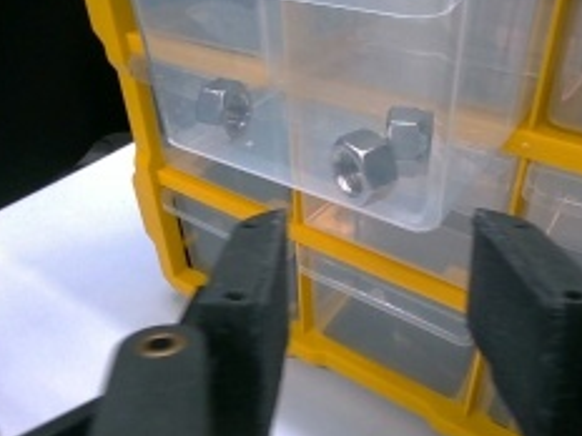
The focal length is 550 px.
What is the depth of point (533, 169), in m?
0.22
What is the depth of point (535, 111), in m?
0.21
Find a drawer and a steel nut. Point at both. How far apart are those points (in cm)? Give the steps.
Drawer: pixel (334, 31), depth ≈ 14.2 cm
Steel nut: pixel (407, 129), depth ≈ 14.9 cm
Gap in the image plane ≈ 3.2 cm
Depth gap = 14.9 - 14.2 = 0.7 cm
Total distance = sqrt(gap in the image plane^2 + depth gap^2) = sqrt(3.2^2 + 0.7^2) = 3.3 cm
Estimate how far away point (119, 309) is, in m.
0.43
